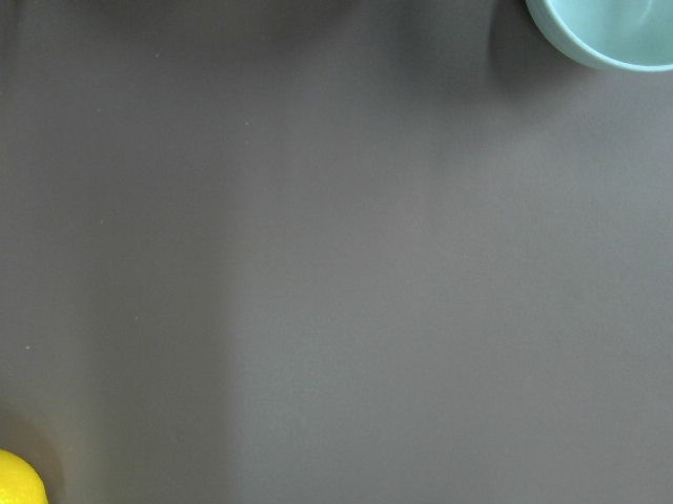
- In this photo, does point (349, 86) lie less than 20cm from the point the shot was taken from? Write 1 for yes and 0 for no.
- 0
- What distance is the lemon at (17, 484) from the camera at? Report lengths in cm.
- Around 29cm.
- Measure the bowl at (611, 33) to the lemon at (17, 484), straight line. Report lengths in cm.
- Around 46cm.
